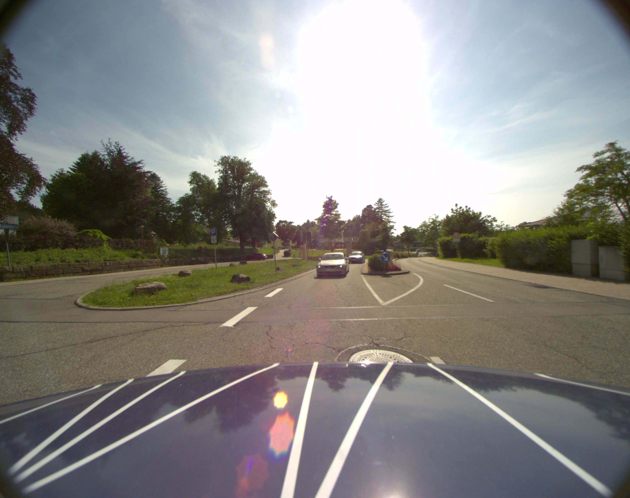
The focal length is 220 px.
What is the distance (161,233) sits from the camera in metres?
78.0

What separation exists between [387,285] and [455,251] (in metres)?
26.8

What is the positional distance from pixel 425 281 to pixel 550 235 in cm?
646

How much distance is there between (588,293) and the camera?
23.3ft

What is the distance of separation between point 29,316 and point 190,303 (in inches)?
146

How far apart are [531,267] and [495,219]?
1043 inches

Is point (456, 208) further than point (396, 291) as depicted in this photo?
Yes

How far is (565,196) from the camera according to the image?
1028 centimetres

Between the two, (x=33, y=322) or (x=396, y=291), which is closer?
(x=33, y=322)

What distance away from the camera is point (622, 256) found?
7687 millimetres

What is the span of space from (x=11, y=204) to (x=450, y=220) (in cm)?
4498

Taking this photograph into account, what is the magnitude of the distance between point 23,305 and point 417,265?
77.1ft

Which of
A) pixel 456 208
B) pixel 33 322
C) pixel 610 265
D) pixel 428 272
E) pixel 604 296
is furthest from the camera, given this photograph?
pixel 456 208

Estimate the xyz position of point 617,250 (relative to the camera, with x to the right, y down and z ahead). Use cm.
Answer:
(1068, -5, 783)

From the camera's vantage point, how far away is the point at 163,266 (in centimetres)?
2354

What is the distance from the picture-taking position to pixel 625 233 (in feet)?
26.4

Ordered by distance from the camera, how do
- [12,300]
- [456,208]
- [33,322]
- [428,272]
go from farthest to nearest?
[456,208] → [428,272] → [12,300] → [33,322]

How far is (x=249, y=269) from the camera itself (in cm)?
1546

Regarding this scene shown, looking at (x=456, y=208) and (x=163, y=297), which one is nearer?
(x=163, y=297)

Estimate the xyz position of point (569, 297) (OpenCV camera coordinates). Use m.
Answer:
(7.77, 1.41, 6.79)

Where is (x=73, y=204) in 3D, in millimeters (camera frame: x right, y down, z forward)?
(-48031, -9331, 43767)

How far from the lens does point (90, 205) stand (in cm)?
4470

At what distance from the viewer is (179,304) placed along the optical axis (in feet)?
23.2
